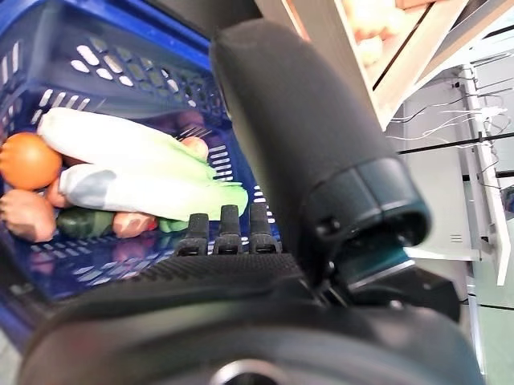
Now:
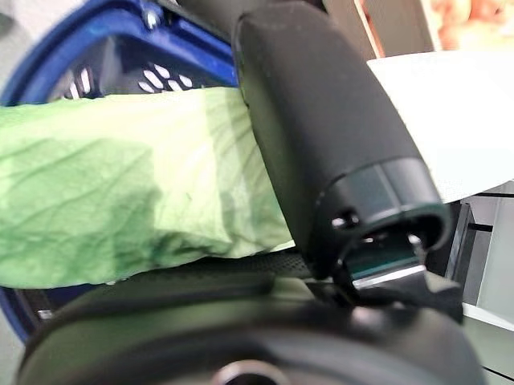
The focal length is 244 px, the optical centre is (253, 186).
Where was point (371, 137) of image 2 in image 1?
moved
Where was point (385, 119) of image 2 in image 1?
moved
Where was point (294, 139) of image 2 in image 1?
on the gripper
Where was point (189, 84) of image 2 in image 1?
[127, 57]
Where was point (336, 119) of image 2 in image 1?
moved
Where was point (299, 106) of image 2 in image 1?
moved
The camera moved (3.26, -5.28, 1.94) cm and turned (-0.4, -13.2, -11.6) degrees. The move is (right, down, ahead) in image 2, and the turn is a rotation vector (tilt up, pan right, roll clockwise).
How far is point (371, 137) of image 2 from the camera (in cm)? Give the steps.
Same point in image 1: it moved, so can't triangulate
Depth by eye ≈ 5.4 cm
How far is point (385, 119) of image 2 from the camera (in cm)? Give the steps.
Same point in image 1: it moved, so can't triangulate
Depth by eye ≈ 5.6 cm
